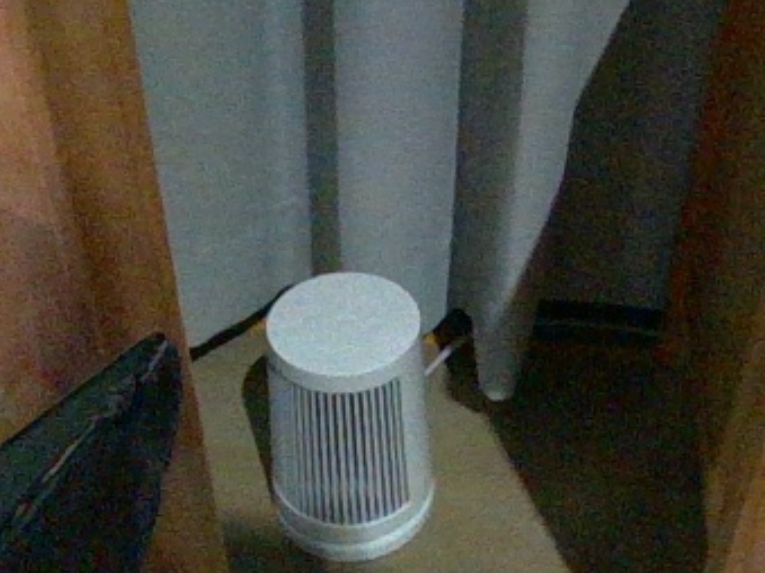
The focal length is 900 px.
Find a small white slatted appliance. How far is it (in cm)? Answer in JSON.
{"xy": [350, 411], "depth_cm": 66.7}
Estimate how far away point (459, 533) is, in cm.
76.0
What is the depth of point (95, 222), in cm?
30.3
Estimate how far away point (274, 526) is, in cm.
75.6
